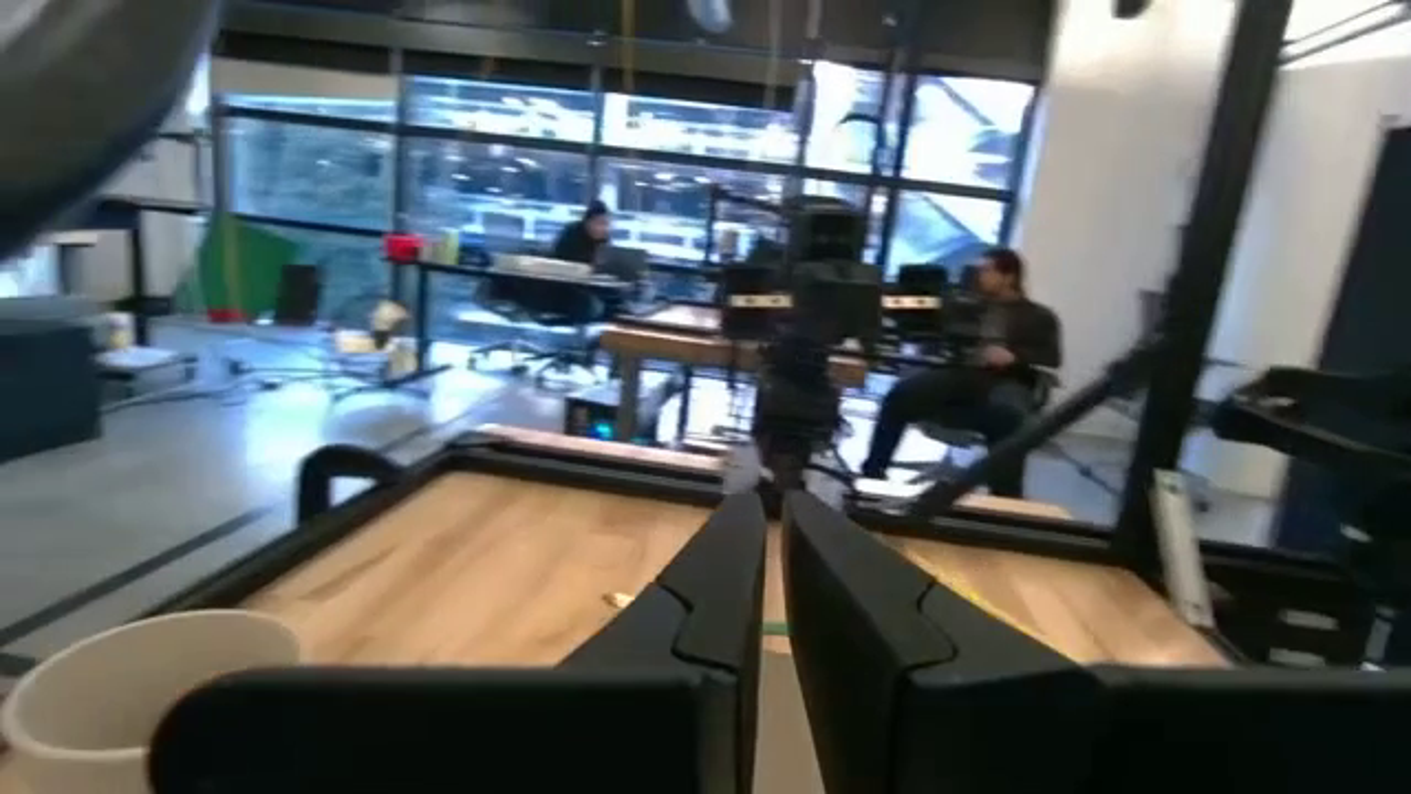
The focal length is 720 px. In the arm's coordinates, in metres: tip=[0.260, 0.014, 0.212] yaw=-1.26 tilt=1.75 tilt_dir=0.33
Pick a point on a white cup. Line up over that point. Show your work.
White cup: at (91, 702)
Going straight down, the gripper lands: below the image
Gap right in the image ≈ -0.225 m
Gap up in the image ≈ 0.126 m
Image right, in the arm's axes = (cos(yaw), sin(yaw)) = (cos(-1.26), sin(-1.26)) = (0.306, -0.952)
Image up, in the arm's axes = (-sin(yaw), cos(yaw)) = (0.952, 0.306)
Move = gap right × image right + gap up × image up = -0.225 × (0.306, -0.952) + 0.126 × (0.952, 0.306) = (0.051, 0.253) m
Goal = tip + move = (0.260, 0.014) + (0.051, 0.253) = (0.311, 0.267) m
Length of the move = √(0.051² + 0.253²) = 0.258 m
Lined up to begin with (within 0.02 m)? 0.258 ≥ 0.02, so no
